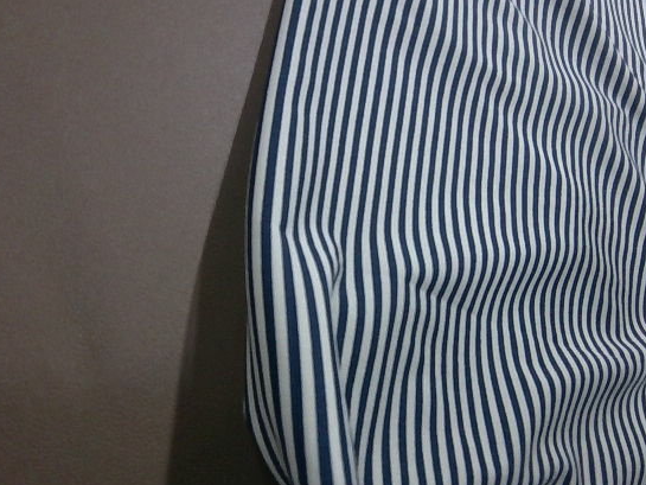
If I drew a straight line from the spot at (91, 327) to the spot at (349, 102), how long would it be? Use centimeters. 12.1 cm
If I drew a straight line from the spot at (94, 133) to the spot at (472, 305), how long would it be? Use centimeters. 15.0 cm
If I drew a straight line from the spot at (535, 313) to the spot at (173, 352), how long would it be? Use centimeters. 15.7 cm
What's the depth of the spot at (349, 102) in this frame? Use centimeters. 20.9 cm
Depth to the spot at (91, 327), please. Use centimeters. 15.0 cm
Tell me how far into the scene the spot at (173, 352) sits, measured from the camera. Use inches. 6.3 in
